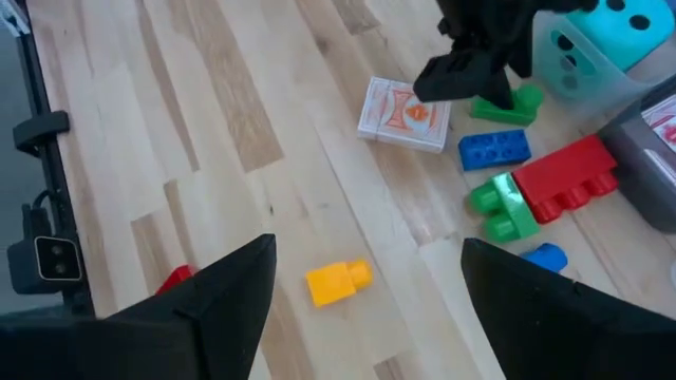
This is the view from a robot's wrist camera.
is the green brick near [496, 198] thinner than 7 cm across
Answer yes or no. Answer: yes
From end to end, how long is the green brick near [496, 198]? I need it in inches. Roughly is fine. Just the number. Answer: 2
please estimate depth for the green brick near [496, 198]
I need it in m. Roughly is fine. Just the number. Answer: 0.33
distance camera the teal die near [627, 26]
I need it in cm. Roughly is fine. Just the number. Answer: 31
